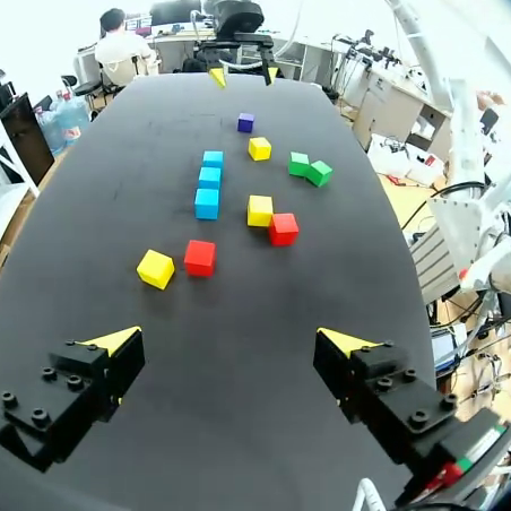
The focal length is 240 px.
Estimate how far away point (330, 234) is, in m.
0.331
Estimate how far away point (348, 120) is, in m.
2.125
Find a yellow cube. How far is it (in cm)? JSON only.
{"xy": [155, 268], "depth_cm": 25.5}
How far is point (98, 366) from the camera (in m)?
0.065
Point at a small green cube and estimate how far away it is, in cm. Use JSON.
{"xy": [319, 174], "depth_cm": 36.6}
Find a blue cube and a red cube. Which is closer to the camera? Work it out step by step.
Blue cube: pixel (208, 197), depth ≈ 31.6 cm
Red cube: pixel (200, 251), depth ≈ 27.0 cm
Comparison: 27.0 < 31.6
Answer: red cube
